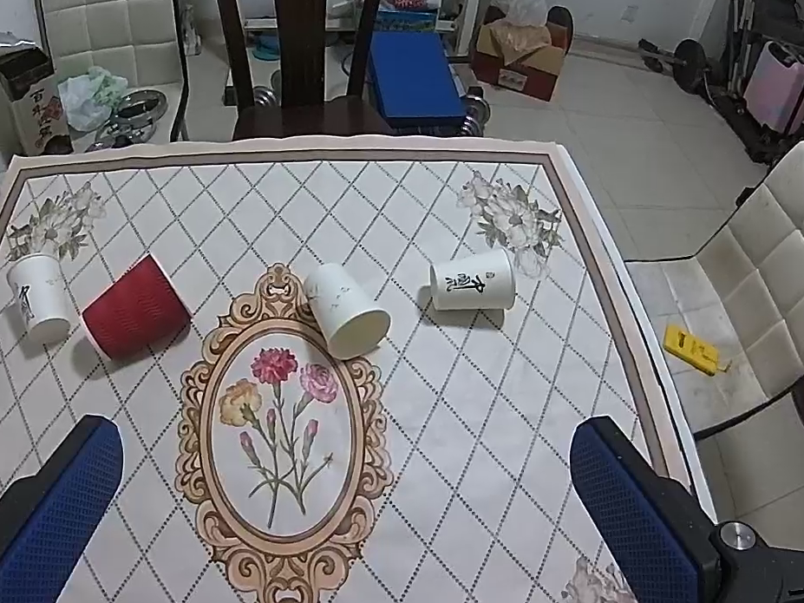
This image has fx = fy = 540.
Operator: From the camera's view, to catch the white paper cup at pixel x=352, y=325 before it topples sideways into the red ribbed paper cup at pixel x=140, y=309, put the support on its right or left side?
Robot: left
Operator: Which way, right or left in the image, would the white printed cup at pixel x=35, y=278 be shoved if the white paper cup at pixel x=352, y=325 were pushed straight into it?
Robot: left
